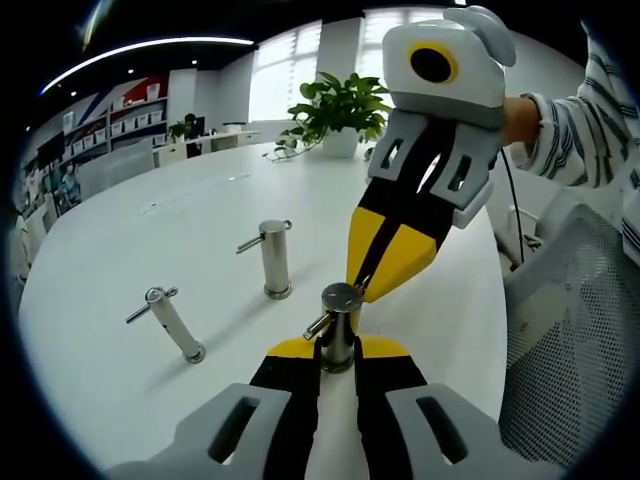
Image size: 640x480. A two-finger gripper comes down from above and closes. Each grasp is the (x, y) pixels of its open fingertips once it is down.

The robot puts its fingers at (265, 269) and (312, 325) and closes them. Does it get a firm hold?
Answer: No

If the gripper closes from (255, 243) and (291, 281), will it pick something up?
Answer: Yes

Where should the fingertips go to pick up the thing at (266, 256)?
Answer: [[254, 258], [290, 267]]

